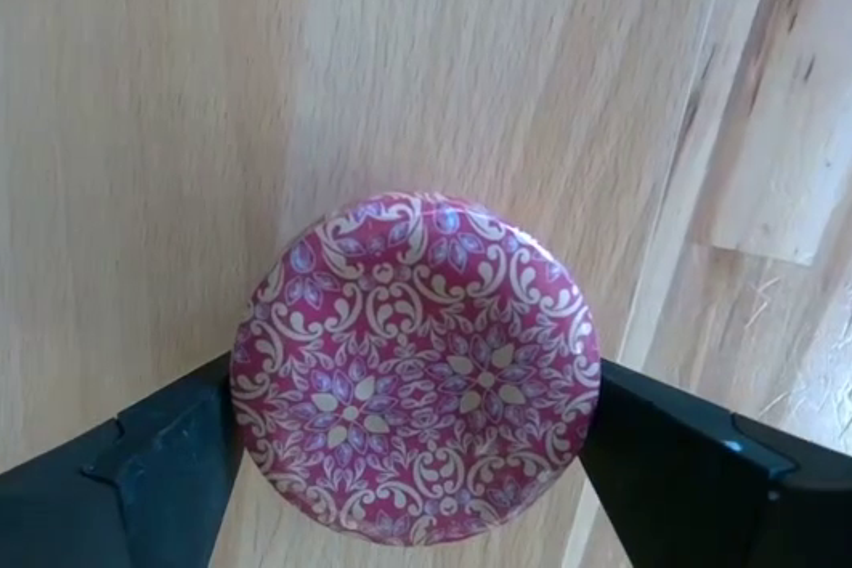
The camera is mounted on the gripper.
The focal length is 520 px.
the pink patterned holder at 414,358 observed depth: 0.083 m.
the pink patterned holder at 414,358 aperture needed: 0.058 m.
